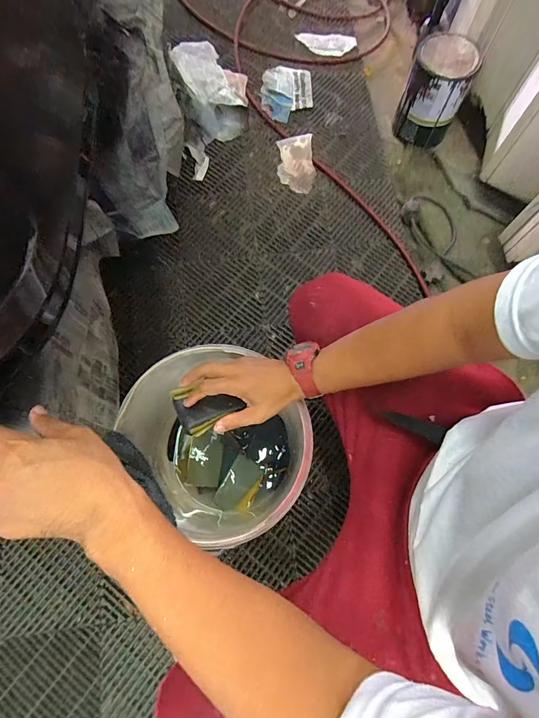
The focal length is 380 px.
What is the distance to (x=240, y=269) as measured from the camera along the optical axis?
0.994 metres

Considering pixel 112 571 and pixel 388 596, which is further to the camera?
pixel 388 596

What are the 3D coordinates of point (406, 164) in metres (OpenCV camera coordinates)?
(0.393, -0.555, 1.089)

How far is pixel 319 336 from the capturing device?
562 mm

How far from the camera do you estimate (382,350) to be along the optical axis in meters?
0.444

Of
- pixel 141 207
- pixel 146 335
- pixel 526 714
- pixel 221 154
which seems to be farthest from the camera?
pixel 221 154

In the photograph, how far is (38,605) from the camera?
771 mm

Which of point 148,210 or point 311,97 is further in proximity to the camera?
point 311,97

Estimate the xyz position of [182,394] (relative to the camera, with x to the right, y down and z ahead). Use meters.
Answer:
(-0.128, 0.054, 0.555)

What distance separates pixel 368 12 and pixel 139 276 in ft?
3.792

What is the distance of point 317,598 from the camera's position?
444 mm

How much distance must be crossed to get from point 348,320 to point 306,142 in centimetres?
75.4

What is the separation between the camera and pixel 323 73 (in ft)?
3.860

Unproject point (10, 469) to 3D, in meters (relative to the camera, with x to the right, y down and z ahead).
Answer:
(-0.207, 0.089, 0.301)

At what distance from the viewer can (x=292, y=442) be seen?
2.580ft

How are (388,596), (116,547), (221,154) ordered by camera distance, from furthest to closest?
(221,154) > (388,596) > (116,547)

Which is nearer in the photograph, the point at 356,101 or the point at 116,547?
the point at 116,547

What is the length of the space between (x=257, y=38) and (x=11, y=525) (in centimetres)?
145.1

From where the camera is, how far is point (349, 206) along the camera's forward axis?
104.1 cm

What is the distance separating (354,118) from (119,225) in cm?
80.5

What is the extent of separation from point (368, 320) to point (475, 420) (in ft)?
0.652

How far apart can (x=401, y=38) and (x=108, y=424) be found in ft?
4.643

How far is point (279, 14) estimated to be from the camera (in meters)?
1.267
